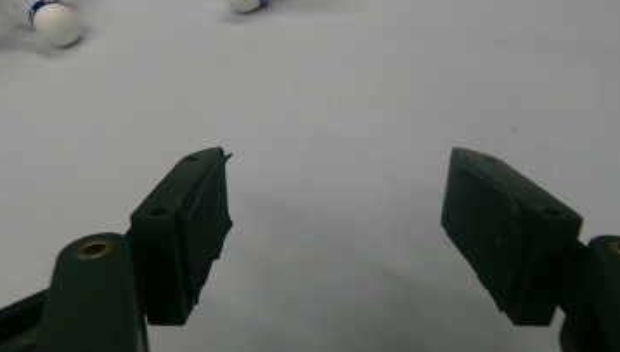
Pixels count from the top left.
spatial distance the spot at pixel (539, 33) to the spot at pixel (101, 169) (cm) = 22
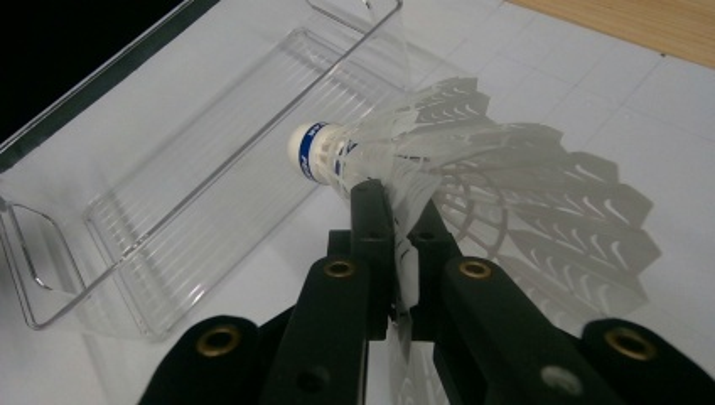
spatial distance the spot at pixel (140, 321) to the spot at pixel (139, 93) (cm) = 24
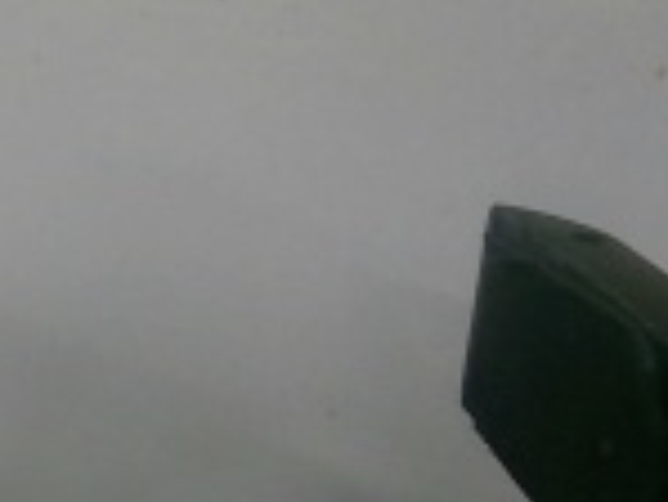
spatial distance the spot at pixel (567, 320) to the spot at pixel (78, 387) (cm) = 7
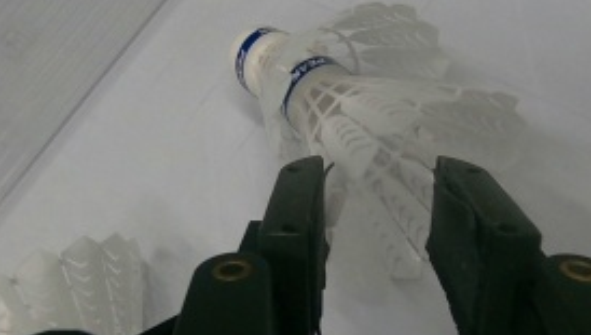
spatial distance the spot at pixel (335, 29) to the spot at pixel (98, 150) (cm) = 13
